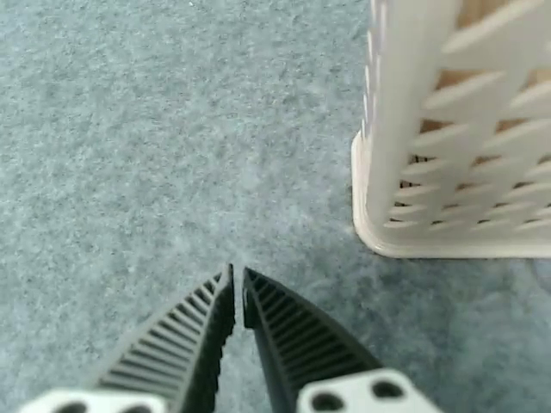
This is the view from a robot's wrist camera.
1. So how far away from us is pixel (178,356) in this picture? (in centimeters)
8.7
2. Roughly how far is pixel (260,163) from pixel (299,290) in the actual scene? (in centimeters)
6.1
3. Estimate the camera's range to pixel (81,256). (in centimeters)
18.0
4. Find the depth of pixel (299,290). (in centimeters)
16.1
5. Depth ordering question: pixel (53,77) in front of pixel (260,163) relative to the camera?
No.
